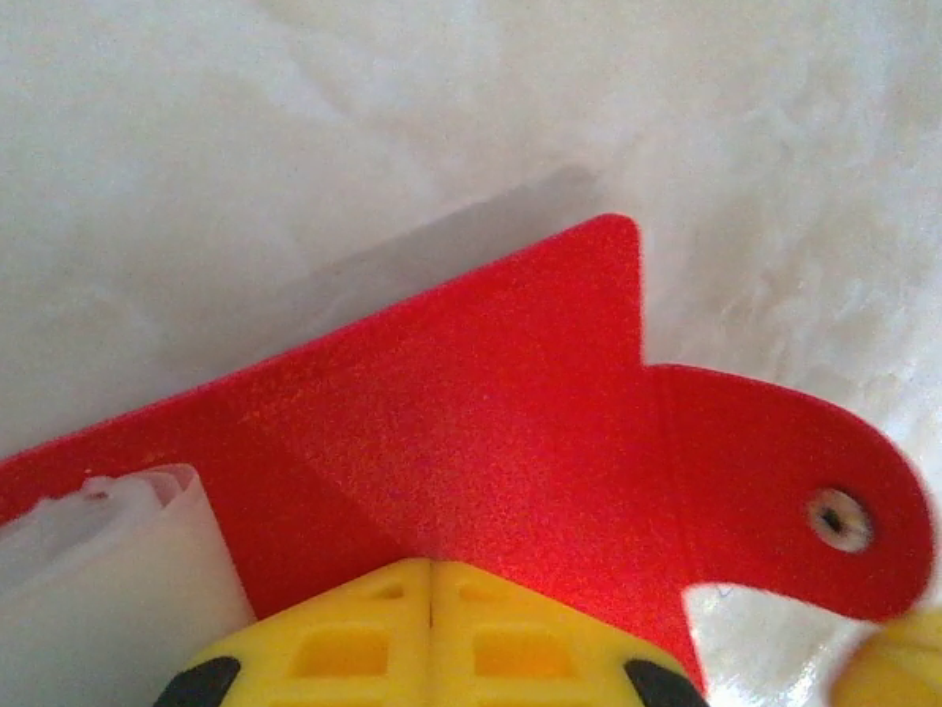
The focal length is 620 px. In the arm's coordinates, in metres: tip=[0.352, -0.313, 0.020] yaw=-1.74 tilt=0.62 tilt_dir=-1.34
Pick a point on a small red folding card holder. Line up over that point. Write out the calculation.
Small red folding card holder: at (487, 424)
Going straight down, the gripper lands at: (414, 577)
Gap right in the image ≈ 0.010 m
Gap up in the image ≈ 0.024 m
Image right, in the arm's axes = (cos(yaw), sin(yaw)) = (cos(-1.74), sin(-1.74)) = (-0.168, -0.986)
Image up, in the arm's axes = (-sin(yaw), cos(yaw)) = (0.986, -0.168)
Move = gap right × image right + gap up × image up = 0.010 × (-0.168, -0.986) + 0.024 × (0.986, -0.168) = (0.022, -0.014) m
New position = tip + move = (0.352, -0.313) + (0.022, -0.014) = (0.374, -0.327) m
Length of the move = √(0.022² + (-0.014)²) = 0.026 m
Lined up before the move (within 0.02 m)? 0.026 ≥ 0.02, so no
